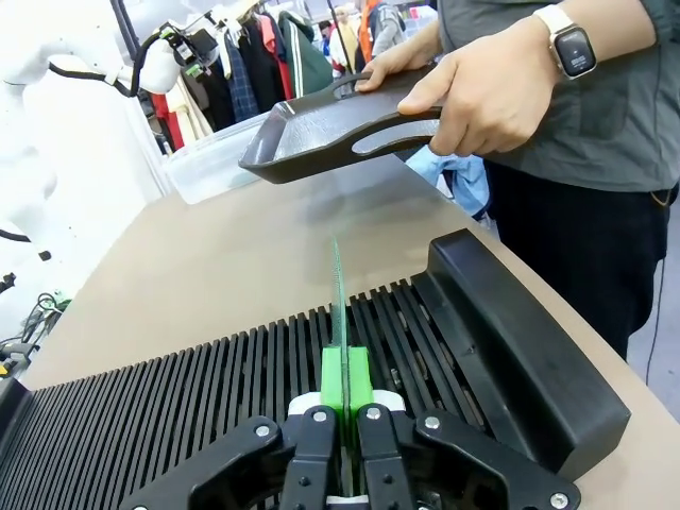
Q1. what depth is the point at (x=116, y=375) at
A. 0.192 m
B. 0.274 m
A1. B. 0.274 m

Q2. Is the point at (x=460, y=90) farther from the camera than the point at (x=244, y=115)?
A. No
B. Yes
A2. A. No

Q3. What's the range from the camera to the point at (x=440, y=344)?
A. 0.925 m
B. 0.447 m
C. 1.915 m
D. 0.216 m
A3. D. 0.216 m

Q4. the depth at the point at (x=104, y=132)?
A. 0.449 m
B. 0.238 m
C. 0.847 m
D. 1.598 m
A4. D. 1.598 m

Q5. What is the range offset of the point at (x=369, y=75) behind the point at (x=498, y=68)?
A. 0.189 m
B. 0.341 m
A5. B. 0.341 m

